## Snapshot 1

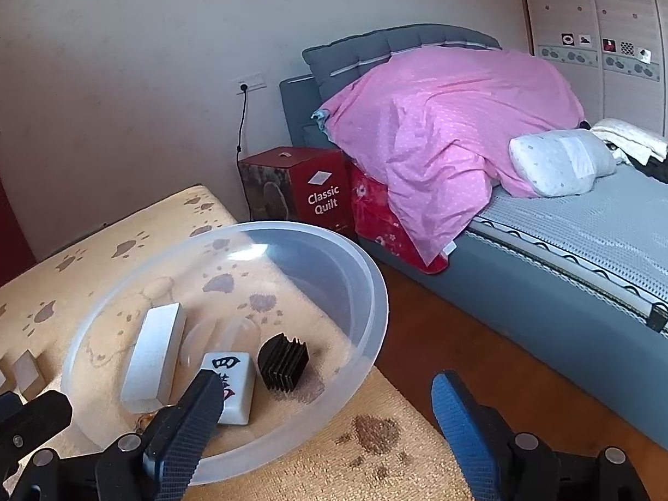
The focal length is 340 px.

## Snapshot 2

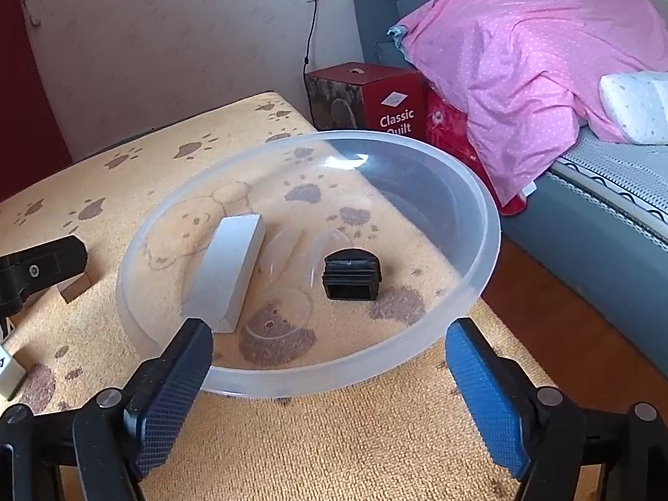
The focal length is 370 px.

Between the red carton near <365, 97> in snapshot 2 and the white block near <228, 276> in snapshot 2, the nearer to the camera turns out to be the white block.
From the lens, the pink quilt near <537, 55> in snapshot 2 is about 84.7 centimetres away.
